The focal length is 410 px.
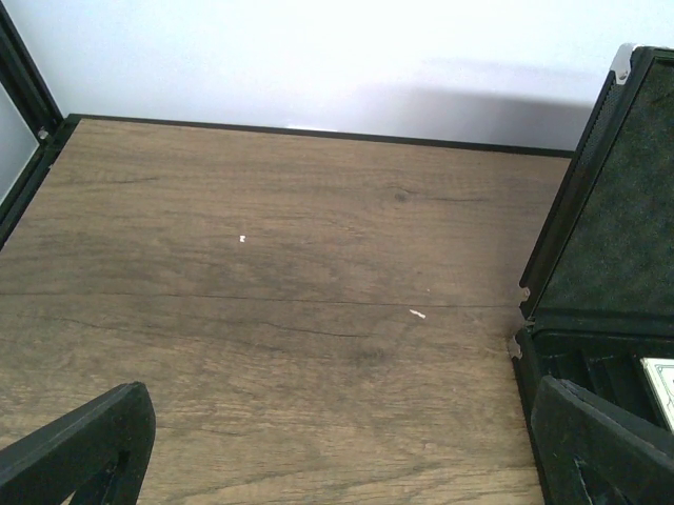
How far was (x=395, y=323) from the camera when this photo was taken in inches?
14.45

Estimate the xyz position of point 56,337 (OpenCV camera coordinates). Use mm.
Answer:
(-231, 66, 331)

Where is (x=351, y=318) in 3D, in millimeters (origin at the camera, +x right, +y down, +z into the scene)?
(9, 55, 366)

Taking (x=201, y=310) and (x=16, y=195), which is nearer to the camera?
(x=201, y=310)

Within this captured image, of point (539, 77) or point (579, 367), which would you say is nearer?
point (579, 367)

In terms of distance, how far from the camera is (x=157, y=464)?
11.24 inches

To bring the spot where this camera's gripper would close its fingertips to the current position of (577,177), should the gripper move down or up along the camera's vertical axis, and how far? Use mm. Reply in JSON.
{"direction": "up", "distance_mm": 89}

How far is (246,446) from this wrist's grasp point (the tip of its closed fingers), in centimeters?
23.7

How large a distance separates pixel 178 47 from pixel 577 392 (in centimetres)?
50.3

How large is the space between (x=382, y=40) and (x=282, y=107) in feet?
0.47

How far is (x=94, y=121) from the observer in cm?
48.5

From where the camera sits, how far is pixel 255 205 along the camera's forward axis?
432 mm

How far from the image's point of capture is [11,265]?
0.36 m

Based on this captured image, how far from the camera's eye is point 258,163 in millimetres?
470

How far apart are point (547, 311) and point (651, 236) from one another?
92mm

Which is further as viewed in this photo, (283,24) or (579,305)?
(283,24)

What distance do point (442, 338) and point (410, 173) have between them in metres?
0.21

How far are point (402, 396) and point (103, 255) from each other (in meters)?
0.30

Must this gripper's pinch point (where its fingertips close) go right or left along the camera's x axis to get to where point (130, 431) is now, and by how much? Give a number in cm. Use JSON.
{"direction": "left", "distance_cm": 4.5}

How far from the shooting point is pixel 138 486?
8.9 cm

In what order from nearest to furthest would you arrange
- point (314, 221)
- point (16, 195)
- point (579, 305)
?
point (579, 305)
point (314, 221)
point (16, 195)

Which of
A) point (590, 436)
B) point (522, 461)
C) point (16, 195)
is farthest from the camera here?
point (16, 195)

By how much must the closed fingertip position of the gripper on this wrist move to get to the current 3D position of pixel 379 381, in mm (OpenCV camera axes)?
(31, 67, 240)

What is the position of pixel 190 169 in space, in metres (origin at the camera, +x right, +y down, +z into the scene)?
(-0.167, -0.095, 0.454)

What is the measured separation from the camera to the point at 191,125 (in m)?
0.52

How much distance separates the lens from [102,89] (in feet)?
1.61

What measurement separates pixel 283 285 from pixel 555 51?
0.39 meters
